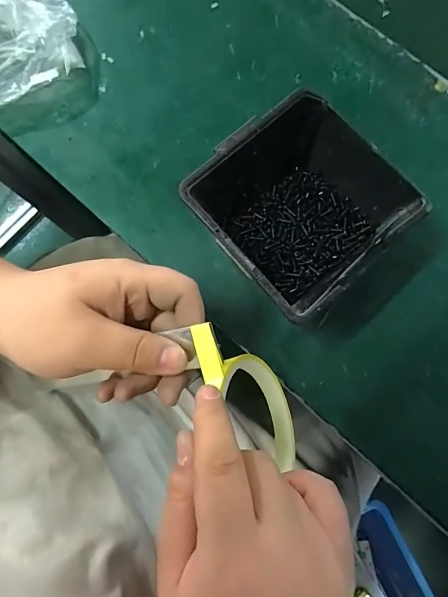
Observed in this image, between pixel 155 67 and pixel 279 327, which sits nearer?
pixel 279 327

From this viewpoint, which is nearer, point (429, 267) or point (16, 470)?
point (16, 470)

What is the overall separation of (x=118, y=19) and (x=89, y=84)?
7.3cm

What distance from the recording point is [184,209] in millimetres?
296

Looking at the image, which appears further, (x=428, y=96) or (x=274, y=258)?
(x=428, y=96)

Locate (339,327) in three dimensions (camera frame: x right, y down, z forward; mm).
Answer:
(88, 22, 280)

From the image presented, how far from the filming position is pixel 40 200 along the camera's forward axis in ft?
1.548

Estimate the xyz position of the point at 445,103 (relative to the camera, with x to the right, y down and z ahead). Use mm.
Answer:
(188, -166, 312)

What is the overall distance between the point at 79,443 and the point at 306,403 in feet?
0.531

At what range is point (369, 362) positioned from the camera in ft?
0.904

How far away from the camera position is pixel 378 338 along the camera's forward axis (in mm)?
280

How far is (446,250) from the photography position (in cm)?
28.9

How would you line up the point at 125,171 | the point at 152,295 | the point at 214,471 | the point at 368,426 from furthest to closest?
the point at 125,171, the point at 368,426, the point at 152,295, the point at 214,471

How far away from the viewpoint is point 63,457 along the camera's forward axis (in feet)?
0.749

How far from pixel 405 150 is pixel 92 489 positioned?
13.21 inches

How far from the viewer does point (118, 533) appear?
0.217 meters

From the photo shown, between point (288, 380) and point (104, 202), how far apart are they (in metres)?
0.204

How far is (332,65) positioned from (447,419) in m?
0.304

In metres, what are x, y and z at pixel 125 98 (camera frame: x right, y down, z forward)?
(-0.086, -0.173, 0.318)

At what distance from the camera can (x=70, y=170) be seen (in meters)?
0.305

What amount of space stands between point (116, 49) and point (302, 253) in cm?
25.2

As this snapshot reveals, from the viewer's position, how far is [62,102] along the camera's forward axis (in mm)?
320

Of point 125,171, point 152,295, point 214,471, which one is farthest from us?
point 125,171
